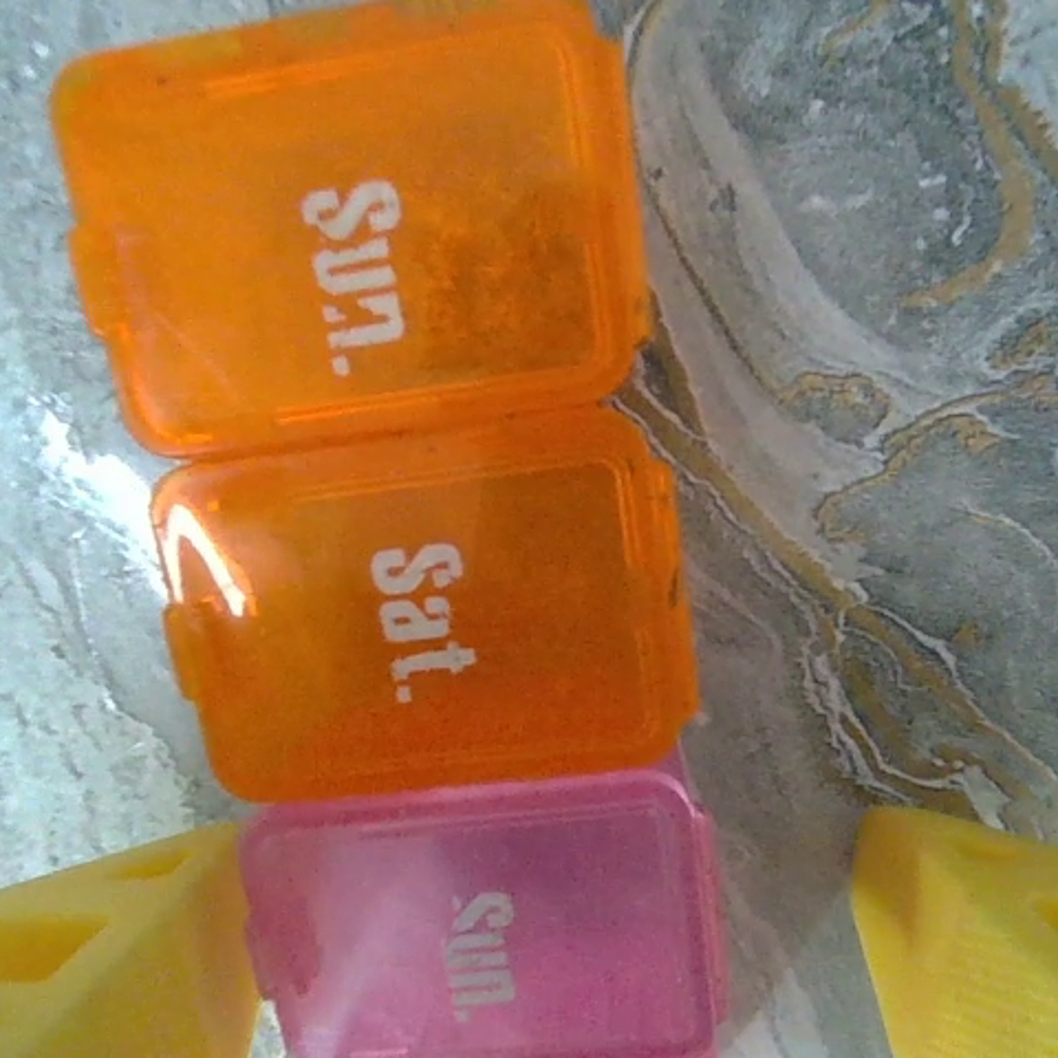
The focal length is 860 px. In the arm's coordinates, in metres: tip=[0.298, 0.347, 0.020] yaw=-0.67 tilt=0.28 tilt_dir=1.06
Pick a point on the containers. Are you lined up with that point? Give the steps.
Containers: pixel (400, 463)
Where the gripper would land: (565, 855)
Offset right in the picture ≈ -0.010 m
Offset up in the picture ≈ 0.045 m
Picture right, in the arm's axes = (cos(yaw), sin(yaw)) = (cos(-0.67), sin(-0.67)) = (0.784, -0.621)
Picture up, in the arm's axes = (-sin(yaw), cos(yaw)) = (0.621, 0.784)
Move = offset right × picture right + offset up × picture up = -0.010 × (0.784, -0.621) + 0.045 × (0.621, 0.784) = (0.020, 0.041) m
Goal = tip + move = (0.298, 0.347) + (0.020, 0.041) = (0.318, 0.388) m
Length of the move = √(0.020² + 0.041²) = 0.046 m
Lined up (within 0.02 m)? 0.046 ≥ 0.02, so no
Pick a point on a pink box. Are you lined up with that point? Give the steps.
Pink box: pixel (486, 926)
Where the gripper would land: (565, 855)
Offset right in the picture ≈ -0.006 m
Offset up in the picture ≈ 0.007 m (as if seen from straight overhead; perspective puts the point's pixel below the landing spot)
Picture right, in the arm's axes = (cos(yaw), sin(yaw)) = (cos(-0.67), sin(-0.67)) = (0.784, -0.621)
Picture up, in the arm's axes = (-sin(yaw), cos(yaw)) = (0.621, 0.784)
Move = offset right × picture right + offset up × picture up = -0.006 × (0.784, -0.621) + 0.007 × (0.621, 0.784) = (0.000, 0.009) m
Goal = tip + move = (0.298, 0.347) + (0.000, 0.009) = (0.298, 0.356) m
Length of the move = √(0.000² + 0.009²) = 0.009 m
Lined up (within 0.02 m)? 0.009 < 0.02, so yes
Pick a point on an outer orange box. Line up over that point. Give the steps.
Outer orange box: pixel (353, 221)
Where the gripper would land: (565, 855)
Offset right in the picture ≈ -0.015 m
Offset up in the picture ≈ 0.064 m
Picture right, in the arm's axes = (cos(yaw), sin(yaw)) = (cos(-0.67), sin(-0.67)) = (0.784, -0.621)
Picture up, in the arm's axes = (-sin(yaw), cos(yaw)) = (0.621, 0.784)
Move = offset right × picture right + offset up × picture up = -0.015 × (0.784, -0.621) + 0.064 × (0.621, 0.784) = (0.028, 0.059) m
Goal = tip + move = (0.298, 0.347) + (0.028, 0.059) = (0.326, 0.406) m
Length of the move = √(0.028² + 0.059²) = 0.065 m
Lined up before the move (within 0.02 m)? 0.065 ≥ 0.02, so no
